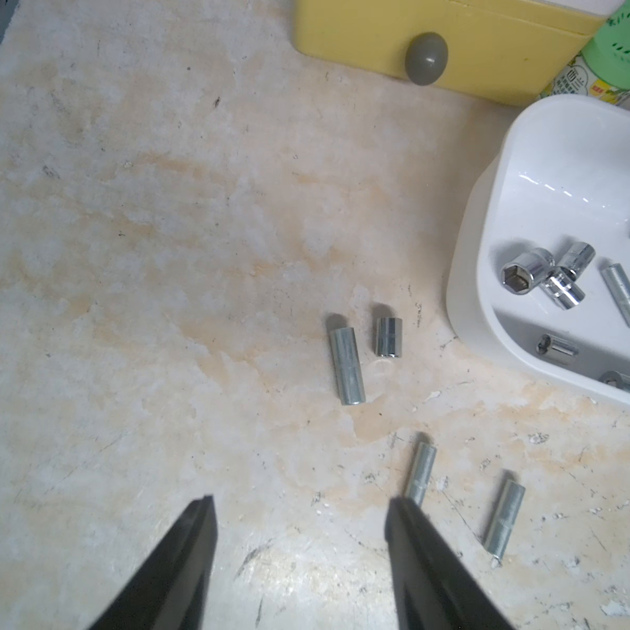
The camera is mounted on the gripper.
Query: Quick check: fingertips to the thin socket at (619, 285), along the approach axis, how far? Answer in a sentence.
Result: For the fingertips to be even with the thin socket at (619, 285), the arm must advance 18.0 cm.
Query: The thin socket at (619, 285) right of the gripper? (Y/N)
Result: Y
